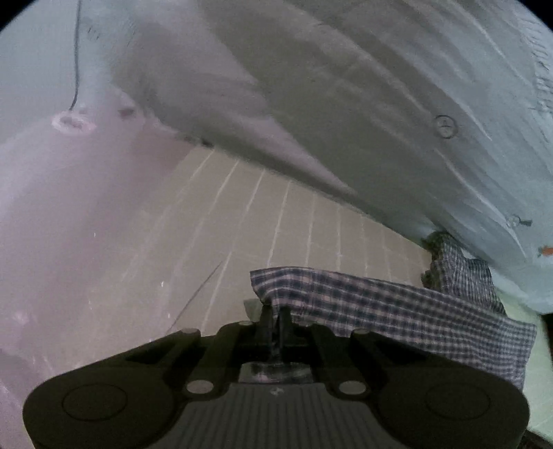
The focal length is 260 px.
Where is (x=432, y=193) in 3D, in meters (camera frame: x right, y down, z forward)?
(0.173, -0.062, 0.255)

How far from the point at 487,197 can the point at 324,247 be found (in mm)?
207

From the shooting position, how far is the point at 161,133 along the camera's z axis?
0.297 m

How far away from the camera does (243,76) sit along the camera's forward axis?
0.743 feet

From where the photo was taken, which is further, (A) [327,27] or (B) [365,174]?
(B) [365,174]

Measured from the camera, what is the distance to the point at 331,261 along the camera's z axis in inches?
10.31

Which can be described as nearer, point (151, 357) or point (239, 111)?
point (151, 357)

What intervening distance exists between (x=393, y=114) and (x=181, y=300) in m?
0.247

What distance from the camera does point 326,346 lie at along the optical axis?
0.078m

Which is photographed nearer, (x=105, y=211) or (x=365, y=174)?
(x=105, y=211)

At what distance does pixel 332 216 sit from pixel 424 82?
0.190 metres

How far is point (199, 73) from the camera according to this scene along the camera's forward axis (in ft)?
0.765

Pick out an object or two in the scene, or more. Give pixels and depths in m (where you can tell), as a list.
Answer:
- blue-and-white checked garment (397,311)
- pale blue buttoned garment (380,103): 0.203 m
- gridded cutting mat (276,221): 0.270 m
- pink cloth (69,207): 0.183 m

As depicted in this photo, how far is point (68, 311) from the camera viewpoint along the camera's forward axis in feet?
0.445

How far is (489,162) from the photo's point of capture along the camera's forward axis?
0.633ft

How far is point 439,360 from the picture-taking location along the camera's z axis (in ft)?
0.206

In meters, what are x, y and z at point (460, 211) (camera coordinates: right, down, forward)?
(0.216, -0.044, 0.255)

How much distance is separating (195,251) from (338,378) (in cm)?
17.9
